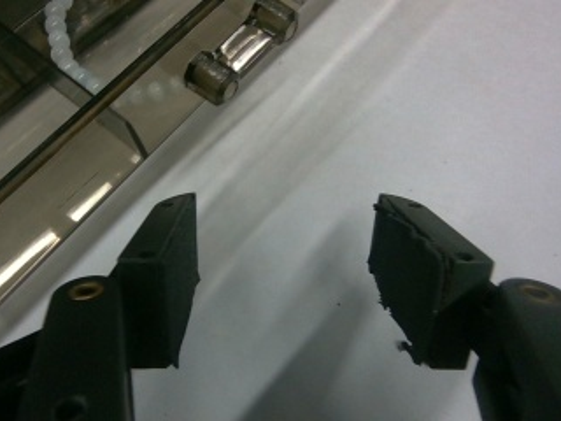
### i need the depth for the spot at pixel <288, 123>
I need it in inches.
about 5.6 inches

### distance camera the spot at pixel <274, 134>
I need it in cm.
about 14.0 centimetres

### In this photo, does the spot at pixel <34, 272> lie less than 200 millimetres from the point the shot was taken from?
yes

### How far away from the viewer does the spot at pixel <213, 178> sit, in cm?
about 13.3 centimetres

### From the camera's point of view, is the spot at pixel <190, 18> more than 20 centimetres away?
no

